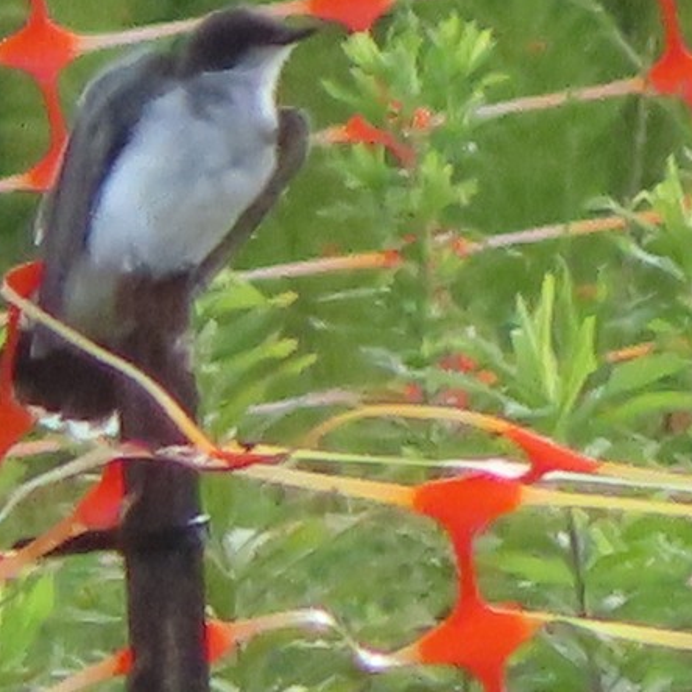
Input: Let me know the depth of the eastern kingbird.
Output: roughly 1.53 metres
Input: Order the point at (560,363) and the point at (142,243) by distance to the camera: which is closest?
Output: the point at (142,243)
Input: Does the point at (443,173) or the point at (75,301) sit farther from the camera?
Output: the point at (443,173)
Input: From the eastern kingbird at pixel (156,198), how far is the point at (560,363)?
Output: roughly 0.40 metres
Input: What's the length of the vector from the point at (142,243) to the point at (443,173)?
Output: roughly 0.68 metres
